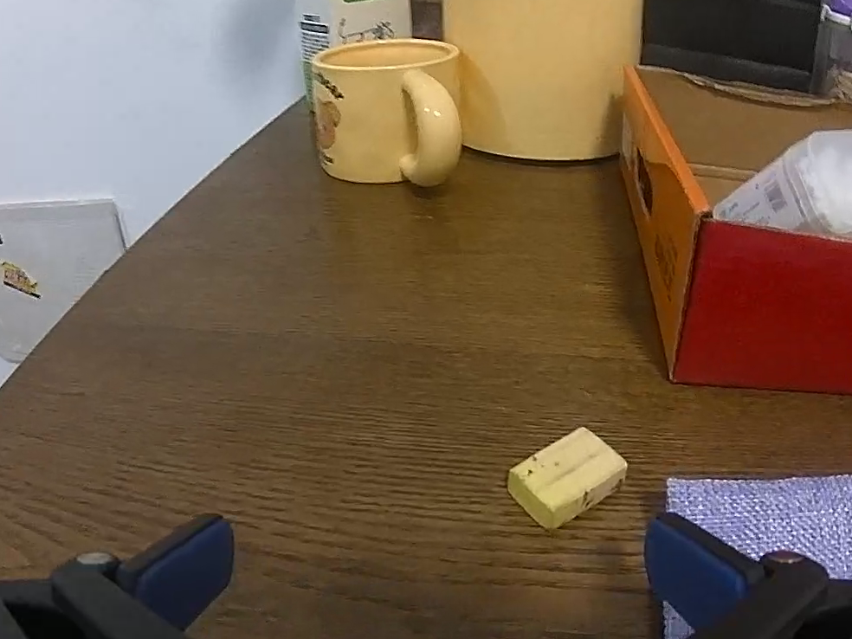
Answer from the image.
> Which sideways nudge to the small yellow block at (x=577, y=470) is the risky one with the yellow mug nearby, right or left from the camera's view?
left
> To tow the yellow mug over to the small yellow block at (x=577, y=470), which way should the robot drag it, right or left?
right
> Suppose the cardboard box at (x=755, y=306) moved straight down the image without any sideways drift. Would it end up in the right half of the frame?
yes
> Would the gripper need to open wider for the yellow mug than for the small yellow block at (x=577, y=470)?
yes
> Which would need a smaller patch of clear table to be put down, the yellow mug or the small yellow block at (x=577, y=470)?
the small yellow block
